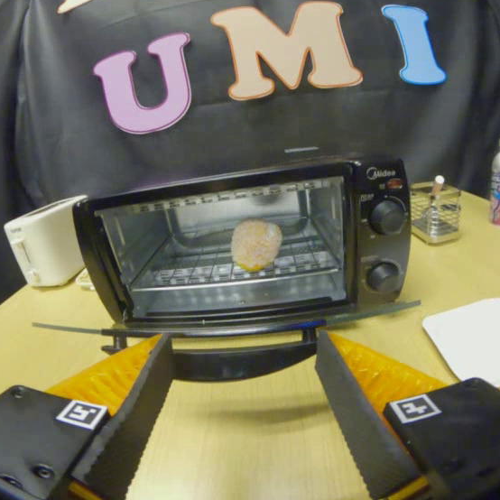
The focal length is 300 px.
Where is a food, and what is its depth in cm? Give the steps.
Position in the image: (255, 245)
Endpoints: (231, 245), (281, 245)
Size in the image = 281 - 231 = 50 px
True size ≈ 5.5 cm
Depth = focal length × true size / size in the image = 300 × 5.5 / 50 = 33.0 cm
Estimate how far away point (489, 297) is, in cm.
28.4
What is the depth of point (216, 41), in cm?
63.5
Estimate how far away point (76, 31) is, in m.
0.638
